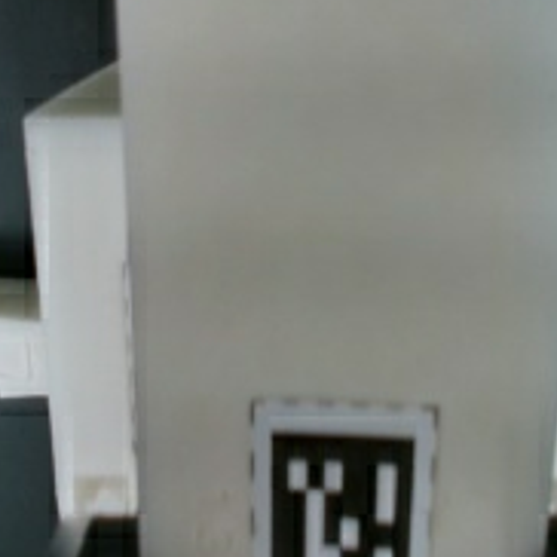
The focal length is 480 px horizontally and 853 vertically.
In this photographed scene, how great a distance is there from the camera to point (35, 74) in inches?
8.84

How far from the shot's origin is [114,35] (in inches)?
8.72

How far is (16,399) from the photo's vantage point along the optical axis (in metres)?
0.251

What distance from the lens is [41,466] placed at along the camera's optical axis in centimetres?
25.8

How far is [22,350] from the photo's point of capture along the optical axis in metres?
0.218

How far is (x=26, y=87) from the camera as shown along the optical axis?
225mm

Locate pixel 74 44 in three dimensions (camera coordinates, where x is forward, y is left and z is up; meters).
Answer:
(0.222, 0.091, 0.059)

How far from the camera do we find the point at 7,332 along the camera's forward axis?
217 millimetres

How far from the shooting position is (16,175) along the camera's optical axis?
0.233m

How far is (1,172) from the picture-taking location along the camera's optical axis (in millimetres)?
233
